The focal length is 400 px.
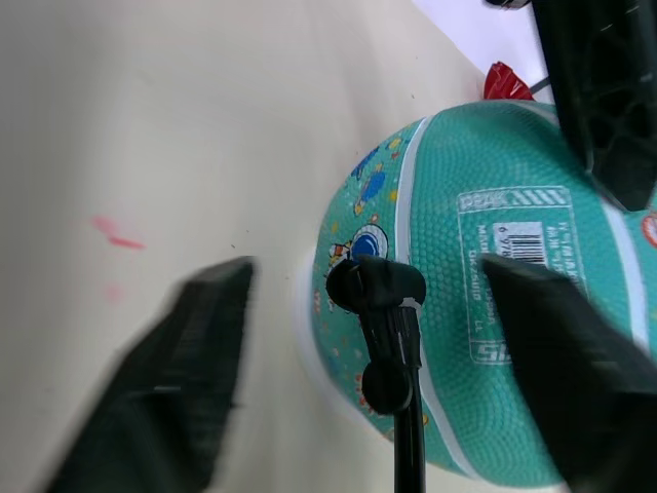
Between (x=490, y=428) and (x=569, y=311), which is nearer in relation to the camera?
(x=569, y=311)

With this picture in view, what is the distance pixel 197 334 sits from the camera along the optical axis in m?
0.07

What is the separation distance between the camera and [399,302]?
0.10 metres

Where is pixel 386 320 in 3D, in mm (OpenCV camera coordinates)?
(15, 19, 101)

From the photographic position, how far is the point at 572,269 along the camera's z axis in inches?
4.55

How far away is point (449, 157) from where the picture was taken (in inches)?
5.53

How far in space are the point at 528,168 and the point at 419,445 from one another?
91 millimetres

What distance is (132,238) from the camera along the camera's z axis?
16.3 centimetres

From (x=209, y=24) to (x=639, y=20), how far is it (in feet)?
0.78

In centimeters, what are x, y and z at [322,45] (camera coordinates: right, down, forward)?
(-0.5, -17.5, 35.2)

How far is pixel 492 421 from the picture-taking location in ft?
0.38

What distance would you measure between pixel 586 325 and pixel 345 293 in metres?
0.06

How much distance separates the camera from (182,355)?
6.5cm

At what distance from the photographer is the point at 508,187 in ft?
0.41

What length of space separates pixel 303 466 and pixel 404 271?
111 millimetres

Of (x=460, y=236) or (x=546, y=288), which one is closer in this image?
(x=546, y=288)

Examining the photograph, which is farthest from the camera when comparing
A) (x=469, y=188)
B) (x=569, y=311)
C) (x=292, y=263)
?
(x=292, y=263)

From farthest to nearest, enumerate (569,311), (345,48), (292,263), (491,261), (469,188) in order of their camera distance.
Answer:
(345,48) → (292,263) → (469,188) → (491,261) → (569,311)

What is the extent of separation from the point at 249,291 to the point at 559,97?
0.11 metres

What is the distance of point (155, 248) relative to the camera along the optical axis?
0.552 ft

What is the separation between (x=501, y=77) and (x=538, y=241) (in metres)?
0.62

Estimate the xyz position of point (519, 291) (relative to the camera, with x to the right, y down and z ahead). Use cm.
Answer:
(4.0, 1.0, 8.4)

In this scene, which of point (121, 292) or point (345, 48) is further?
point (345, 48)
